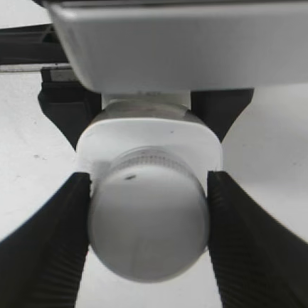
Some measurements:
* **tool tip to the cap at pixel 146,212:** 1.8 centimetres
